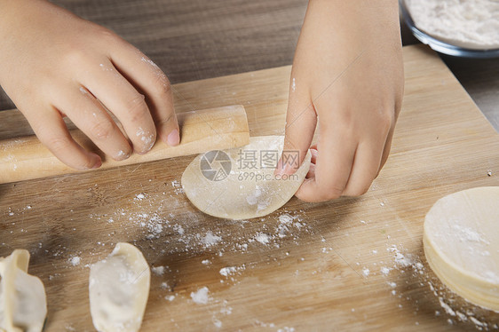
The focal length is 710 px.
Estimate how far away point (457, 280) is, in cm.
40.4
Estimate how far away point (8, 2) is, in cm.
44.1
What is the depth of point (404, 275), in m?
0.420
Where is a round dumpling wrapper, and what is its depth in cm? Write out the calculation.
Pixel: (243, 179)
Opposite edges: (184, 190), (309, 166)
Apparent size = √((309 - 184)² + (190 - 166)²) = 127 px
True size ≈ 8.3 cm
Depth = focal length × true size / apparent size = 710 × 8.3 / 127 = 46.4 cm
